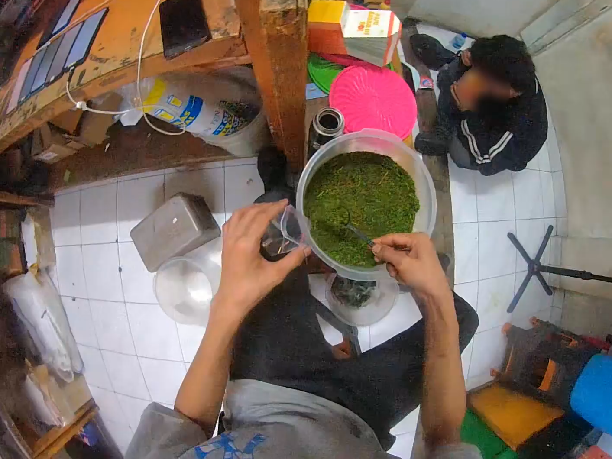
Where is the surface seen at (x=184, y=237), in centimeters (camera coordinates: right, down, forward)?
(-43.1, 2.8, 87.7)

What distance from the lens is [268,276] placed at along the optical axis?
0.325 metres

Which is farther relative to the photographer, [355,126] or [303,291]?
[355,126]

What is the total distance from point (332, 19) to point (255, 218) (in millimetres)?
544

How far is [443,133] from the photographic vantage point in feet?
3.492

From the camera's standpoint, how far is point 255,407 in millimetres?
388

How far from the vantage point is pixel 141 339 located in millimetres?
1047

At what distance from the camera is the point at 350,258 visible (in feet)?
1.566

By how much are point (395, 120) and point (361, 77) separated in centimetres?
15.1

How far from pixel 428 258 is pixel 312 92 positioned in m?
0.568

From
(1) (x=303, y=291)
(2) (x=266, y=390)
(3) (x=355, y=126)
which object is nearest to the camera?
(2) (x=266, y=390)

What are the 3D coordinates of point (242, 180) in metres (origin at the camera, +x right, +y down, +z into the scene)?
(-0.266, -0.207, 1.090)

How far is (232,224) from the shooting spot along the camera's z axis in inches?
13.43

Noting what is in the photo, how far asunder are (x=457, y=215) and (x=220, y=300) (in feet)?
3.912

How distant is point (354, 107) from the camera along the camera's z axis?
638 millimetres

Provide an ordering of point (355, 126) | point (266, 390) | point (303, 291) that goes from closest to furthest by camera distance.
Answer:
point (266, 390) → point (303, 291) → point (355, 126)

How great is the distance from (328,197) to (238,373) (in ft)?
1.233

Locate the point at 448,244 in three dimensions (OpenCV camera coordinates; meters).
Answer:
(0.679, 0.070, 1.153)

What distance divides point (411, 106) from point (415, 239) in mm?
492

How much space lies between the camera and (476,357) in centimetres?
100.8

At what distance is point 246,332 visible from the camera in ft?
1.502

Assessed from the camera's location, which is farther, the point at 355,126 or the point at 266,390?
the point at 355,126

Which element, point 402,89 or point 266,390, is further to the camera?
point 402,89
